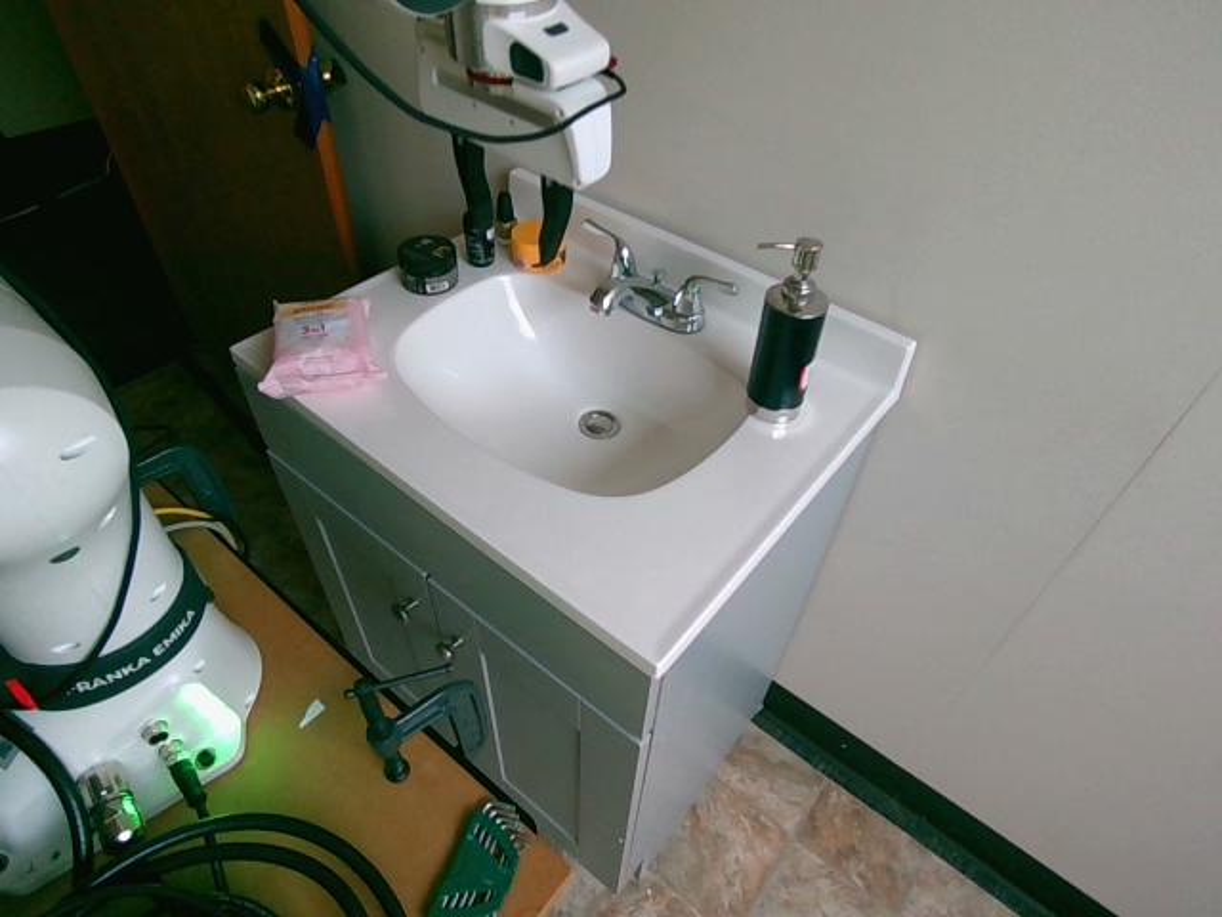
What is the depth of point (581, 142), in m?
0.57
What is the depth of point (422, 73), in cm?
63.9
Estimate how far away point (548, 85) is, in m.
0.54
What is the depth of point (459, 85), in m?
0.62
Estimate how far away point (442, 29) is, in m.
0.61
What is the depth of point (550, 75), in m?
0.53
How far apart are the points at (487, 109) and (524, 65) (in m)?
0.08
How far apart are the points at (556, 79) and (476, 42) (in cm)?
7.1
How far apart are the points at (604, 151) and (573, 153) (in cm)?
3.0
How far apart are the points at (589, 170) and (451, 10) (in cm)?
14.7
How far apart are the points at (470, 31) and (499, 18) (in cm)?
2.5
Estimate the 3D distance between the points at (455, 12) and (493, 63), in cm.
4.2
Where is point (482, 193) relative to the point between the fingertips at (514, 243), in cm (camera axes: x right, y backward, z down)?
-2.9, 1.0, -4.4
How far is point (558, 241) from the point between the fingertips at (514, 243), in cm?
5.5
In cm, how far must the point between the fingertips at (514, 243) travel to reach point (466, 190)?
6.4
